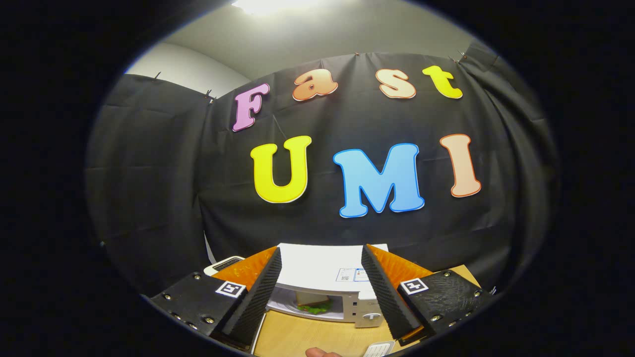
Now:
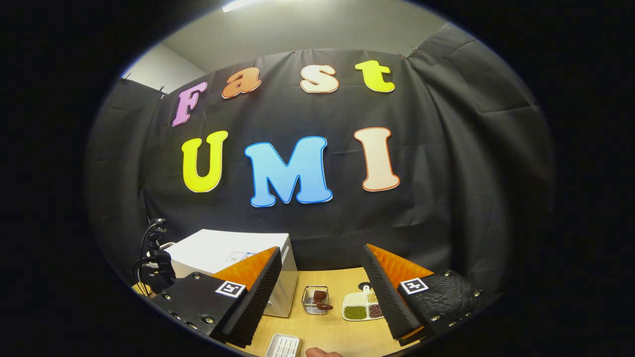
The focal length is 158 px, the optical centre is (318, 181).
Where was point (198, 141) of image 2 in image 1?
[273, 146]
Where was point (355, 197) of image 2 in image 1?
[442, 203]
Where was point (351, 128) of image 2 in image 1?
[436, 135]
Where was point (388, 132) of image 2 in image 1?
[468, 138]
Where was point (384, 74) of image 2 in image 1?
[449, 80]
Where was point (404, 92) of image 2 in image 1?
[470, 99]
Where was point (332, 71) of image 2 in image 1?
[405, 76]
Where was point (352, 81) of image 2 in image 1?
[424, 86]
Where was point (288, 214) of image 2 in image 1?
[379, 224]
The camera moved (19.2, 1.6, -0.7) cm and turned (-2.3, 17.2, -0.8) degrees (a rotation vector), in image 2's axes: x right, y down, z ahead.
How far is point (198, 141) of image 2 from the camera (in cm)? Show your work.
In image 1: (273, 146)
Lens distortion: too large to triangulate
Estimated depth ≈ 59.8 cm
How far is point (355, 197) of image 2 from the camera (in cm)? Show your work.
In image 1: (442, 203)
Lens distortion: too large to triangulate
Estimated depth ≈ 63.6 cm
